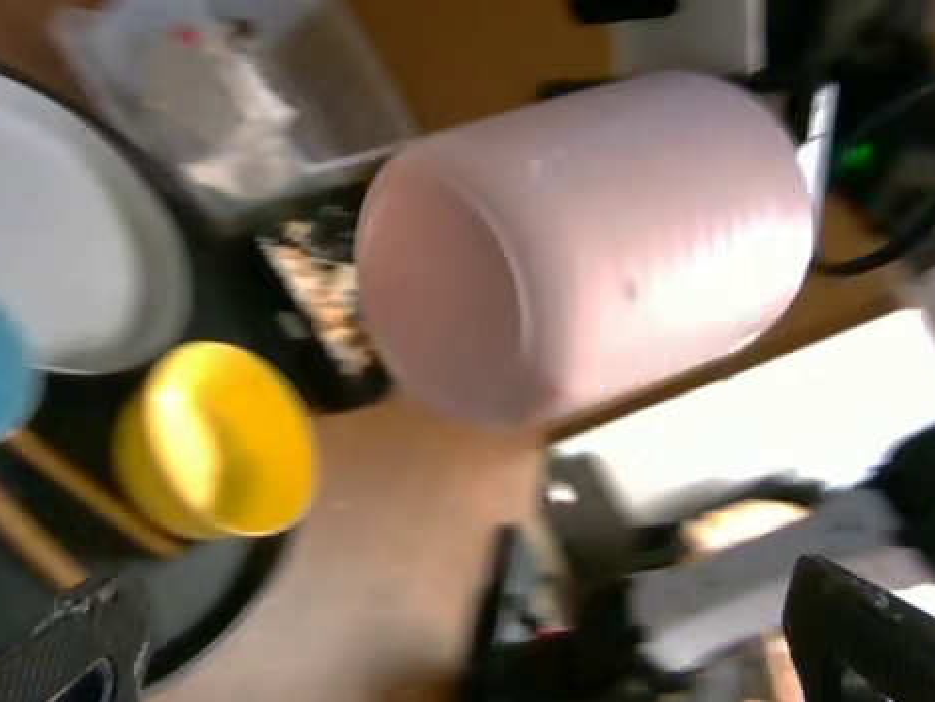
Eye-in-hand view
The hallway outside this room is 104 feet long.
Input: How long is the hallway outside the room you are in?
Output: 104 feet
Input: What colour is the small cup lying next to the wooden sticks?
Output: Yellow
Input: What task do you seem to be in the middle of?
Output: Possibly picking up or moving cups
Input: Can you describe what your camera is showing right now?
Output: A blurry, tilted view of a cluttered surface shows a large pale pink cup-like container, a smaller cup, pale round dishes, wooden sticks and a clear plastic tub, with dark gripper parts at the bottom corners.
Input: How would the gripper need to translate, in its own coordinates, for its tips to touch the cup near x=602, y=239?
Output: 2.5 cm to the right, then 3.9 cm up, then 4.8 cm forward.
